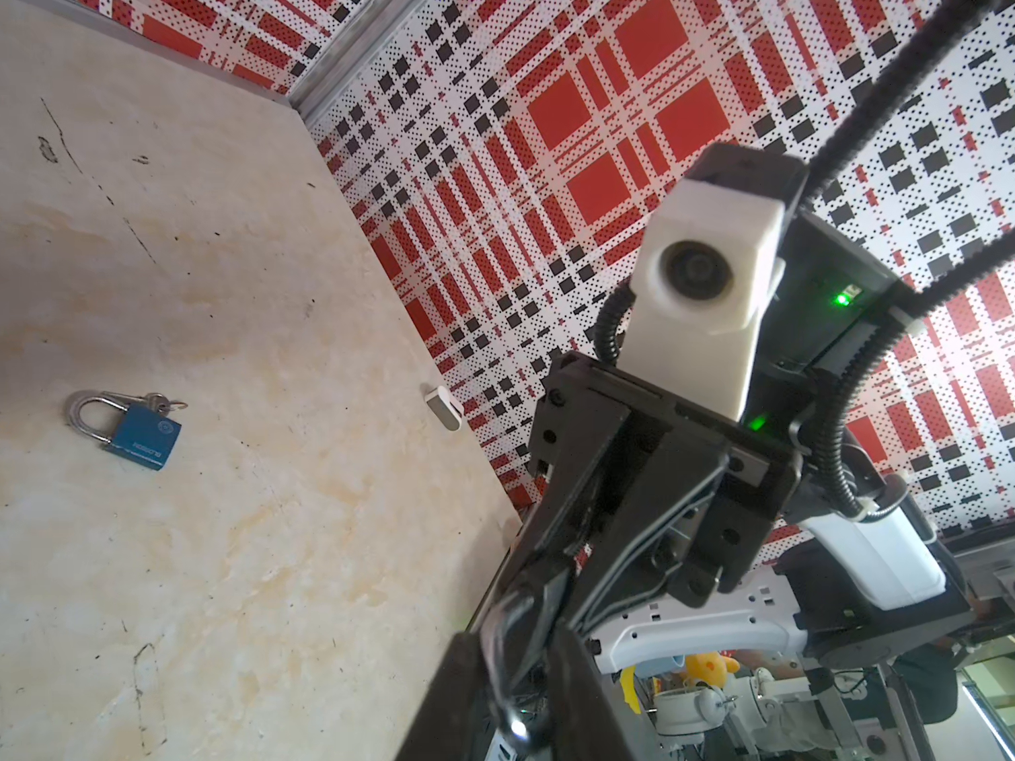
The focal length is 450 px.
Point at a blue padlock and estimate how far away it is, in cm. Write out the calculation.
Location: (143, 439)
Edge pixels: (110, 452), (131, 396)
Span in the image = sqrt((131 - 110)^2 + (452 - 396)^2) = 60 px
Physical span: about 4.0 cm
Depth = focal length * physical span / span in the image = 450 * 4.0 / 60 = 30.0 cm
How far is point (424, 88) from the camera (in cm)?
69.3
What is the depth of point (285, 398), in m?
0.46
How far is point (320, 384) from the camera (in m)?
0.50
